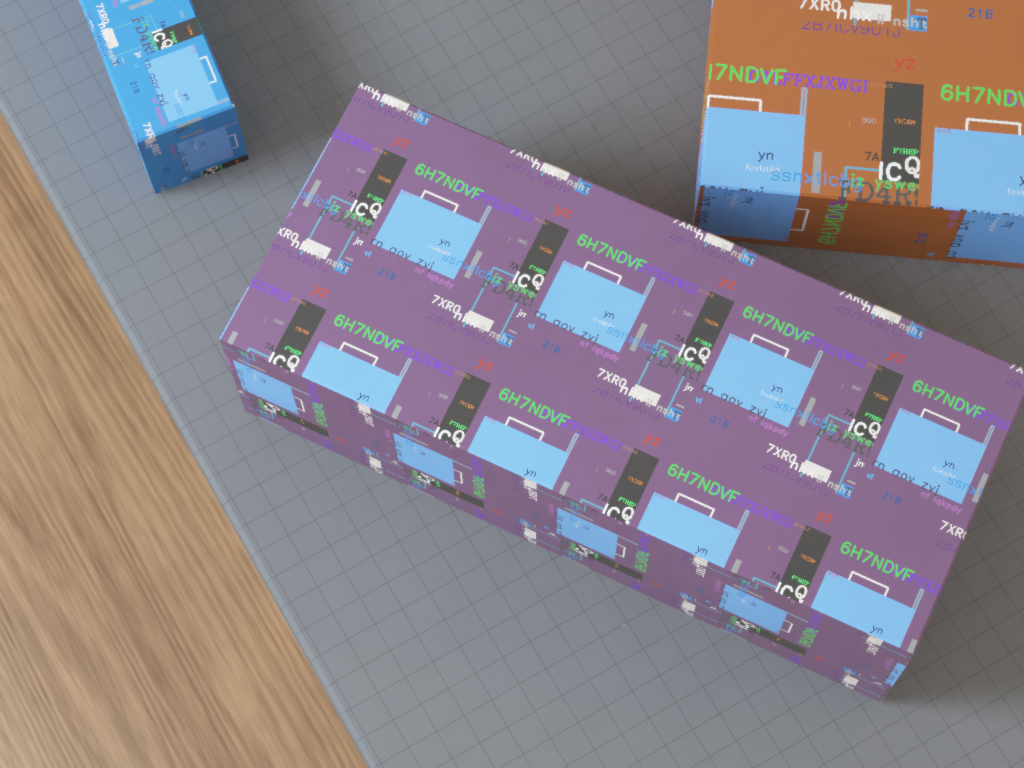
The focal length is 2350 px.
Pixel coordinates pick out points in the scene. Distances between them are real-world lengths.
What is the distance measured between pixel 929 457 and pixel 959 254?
0.125m

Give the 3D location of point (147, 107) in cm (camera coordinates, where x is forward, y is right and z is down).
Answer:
(85.4, -13.3, -10.1)

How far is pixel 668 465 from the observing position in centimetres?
77.6

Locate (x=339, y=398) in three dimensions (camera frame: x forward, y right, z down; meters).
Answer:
(0.791, -0.058, 0.005)

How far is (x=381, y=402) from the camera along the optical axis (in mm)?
784

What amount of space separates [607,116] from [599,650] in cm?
21.0

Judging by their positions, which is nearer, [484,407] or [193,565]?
[484,407]

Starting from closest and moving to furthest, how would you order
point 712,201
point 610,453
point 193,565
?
1. point 610,453
2. point 712,201
3. point 193,565

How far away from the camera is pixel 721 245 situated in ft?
2.631

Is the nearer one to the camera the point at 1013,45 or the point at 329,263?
the point at 329,263

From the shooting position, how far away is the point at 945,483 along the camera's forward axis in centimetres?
77.3

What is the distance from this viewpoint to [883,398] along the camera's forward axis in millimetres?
783

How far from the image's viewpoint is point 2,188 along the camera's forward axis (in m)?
1.662

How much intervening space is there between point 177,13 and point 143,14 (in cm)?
1.3

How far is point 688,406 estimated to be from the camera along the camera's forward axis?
0.783 m

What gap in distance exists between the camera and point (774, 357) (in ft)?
2.586

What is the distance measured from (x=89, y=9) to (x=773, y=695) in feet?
1.159
